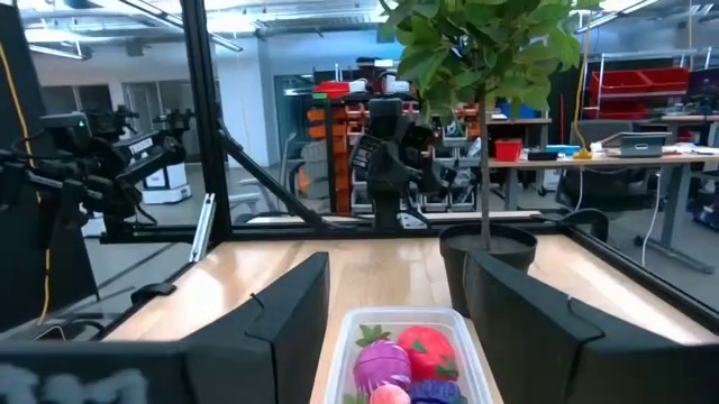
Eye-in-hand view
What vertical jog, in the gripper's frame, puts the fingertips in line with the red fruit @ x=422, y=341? down: 19.3 centimeters
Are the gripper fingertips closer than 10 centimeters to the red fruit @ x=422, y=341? no
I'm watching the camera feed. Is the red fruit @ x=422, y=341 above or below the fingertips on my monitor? below
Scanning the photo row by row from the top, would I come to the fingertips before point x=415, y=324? yes
